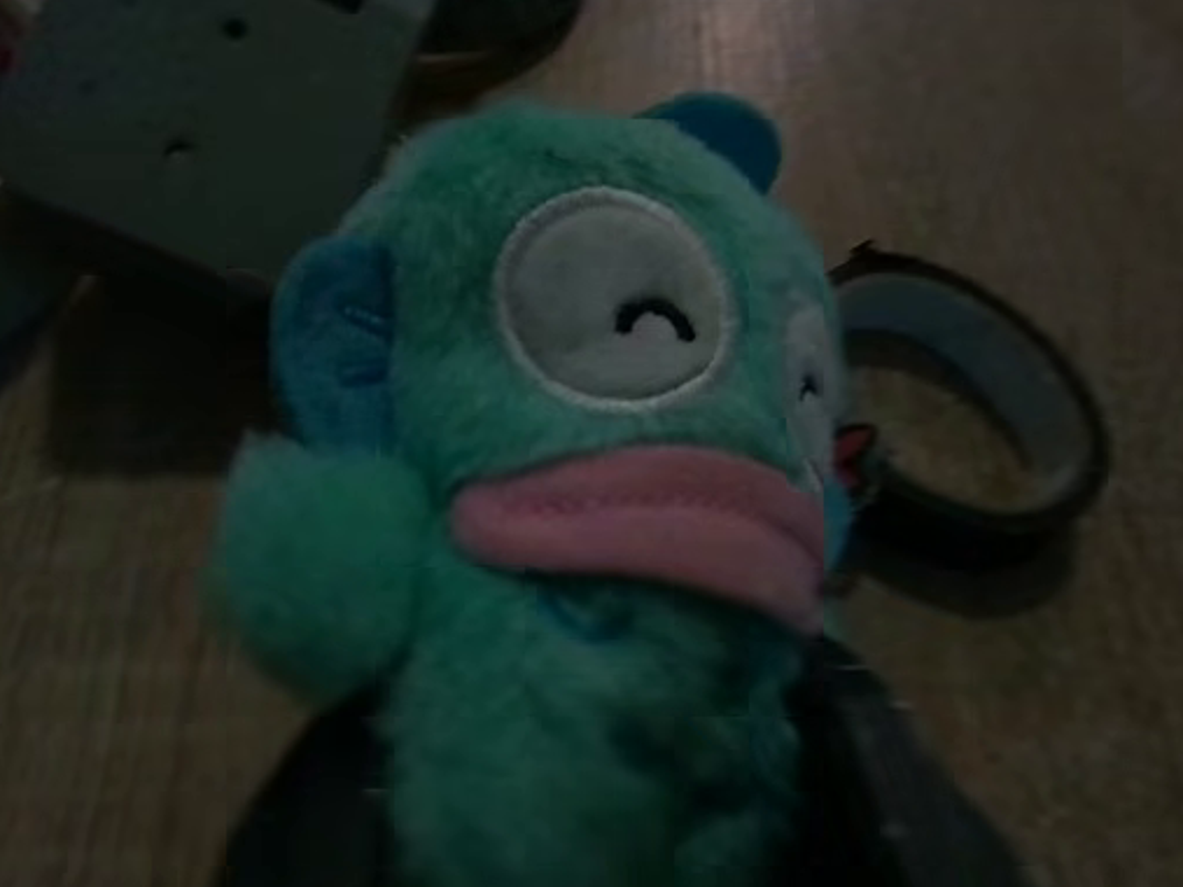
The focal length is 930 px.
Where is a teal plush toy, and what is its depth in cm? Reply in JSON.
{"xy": [596, 556], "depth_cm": 7.6}
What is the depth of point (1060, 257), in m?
0.160
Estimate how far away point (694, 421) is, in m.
0.082
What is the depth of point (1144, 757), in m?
0.121
